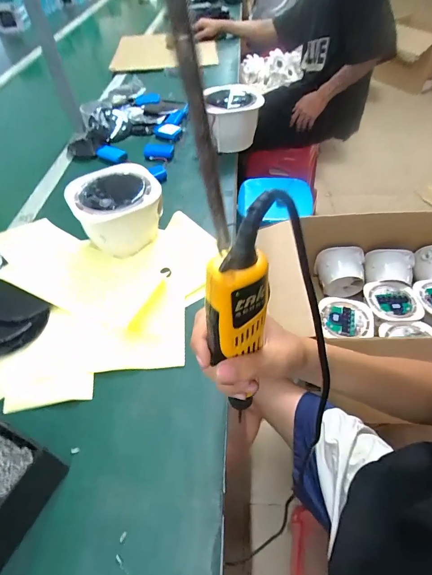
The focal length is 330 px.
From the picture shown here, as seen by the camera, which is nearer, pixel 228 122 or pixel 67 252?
pixel 67 252

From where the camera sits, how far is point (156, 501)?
0.348m

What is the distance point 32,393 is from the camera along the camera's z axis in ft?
1.407

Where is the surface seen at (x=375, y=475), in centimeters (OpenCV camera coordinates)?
(21.9, 25.8, 45.6)

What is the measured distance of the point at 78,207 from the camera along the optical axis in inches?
19.87

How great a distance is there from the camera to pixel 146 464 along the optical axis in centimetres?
37.1

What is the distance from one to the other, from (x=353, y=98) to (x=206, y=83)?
0.566m

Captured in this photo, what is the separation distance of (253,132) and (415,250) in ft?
1.995

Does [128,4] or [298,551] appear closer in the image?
[298,551]

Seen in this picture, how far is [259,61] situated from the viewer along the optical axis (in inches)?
79.34

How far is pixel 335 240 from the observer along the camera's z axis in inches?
39.28

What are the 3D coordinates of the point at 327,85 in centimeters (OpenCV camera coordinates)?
(40.6, -73.7, 121.1)

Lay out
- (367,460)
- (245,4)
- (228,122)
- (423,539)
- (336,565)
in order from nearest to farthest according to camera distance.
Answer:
(423,539)
(336,565)
(367,460)
(228,122)
(245,4)

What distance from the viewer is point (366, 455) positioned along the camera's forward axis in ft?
1.776

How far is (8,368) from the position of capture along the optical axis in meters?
0.442

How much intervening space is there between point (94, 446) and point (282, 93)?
1.376 metres

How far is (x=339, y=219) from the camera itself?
3.069 ft

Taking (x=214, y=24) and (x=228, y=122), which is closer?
(x=228, y=122)

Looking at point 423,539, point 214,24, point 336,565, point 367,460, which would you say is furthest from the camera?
point 214,24

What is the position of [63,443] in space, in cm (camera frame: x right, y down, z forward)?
(-17.0, 17.5, 37.2)

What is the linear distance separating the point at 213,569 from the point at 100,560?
4.19 inches

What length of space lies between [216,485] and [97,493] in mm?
124

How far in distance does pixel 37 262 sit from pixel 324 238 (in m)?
0.766
